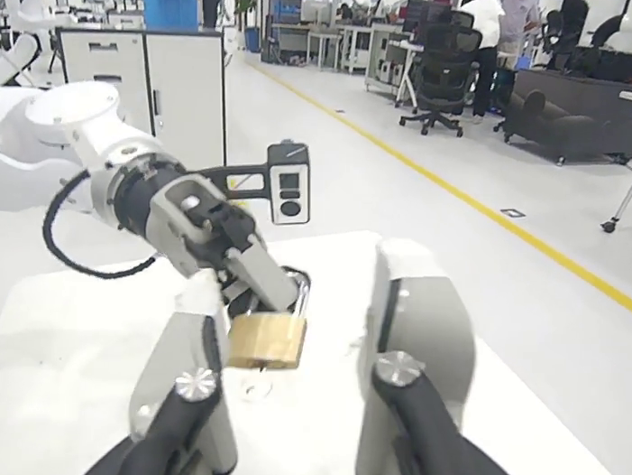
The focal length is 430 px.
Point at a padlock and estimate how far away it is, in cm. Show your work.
Pixel: (268, 340)
Endpoints: (237, 316), (305, 322)
Apparent size = sqrt((305 - 237)^2 + (322 - 316)^2) = 68 px
Actual size ≈ 3.8 cm
Depth = focal length * actual size / apparent size = 430 * 3.8 / 68 = 24.0 cm
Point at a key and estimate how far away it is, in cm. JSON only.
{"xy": [257, 391], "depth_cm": 47.1}
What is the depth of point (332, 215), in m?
2.459
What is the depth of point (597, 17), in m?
3.208
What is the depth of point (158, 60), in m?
2.279
